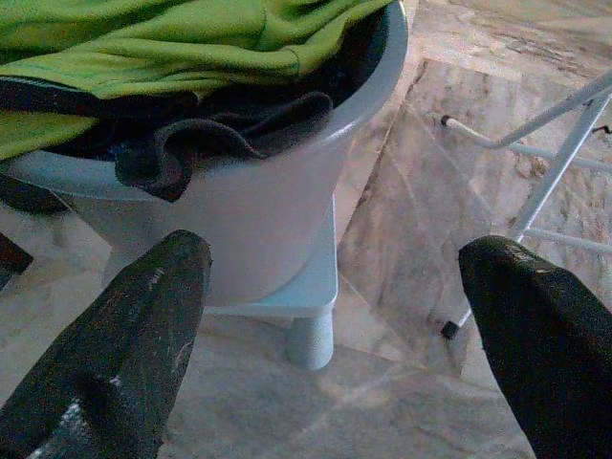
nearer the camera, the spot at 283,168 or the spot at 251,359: spot at 283,168
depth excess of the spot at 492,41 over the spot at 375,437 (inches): 23.2
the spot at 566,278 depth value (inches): 2.9
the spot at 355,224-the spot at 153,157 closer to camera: spot at 153,157
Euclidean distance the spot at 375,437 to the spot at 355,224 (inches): 16.3
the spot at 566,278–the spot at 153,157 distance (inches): 4.9
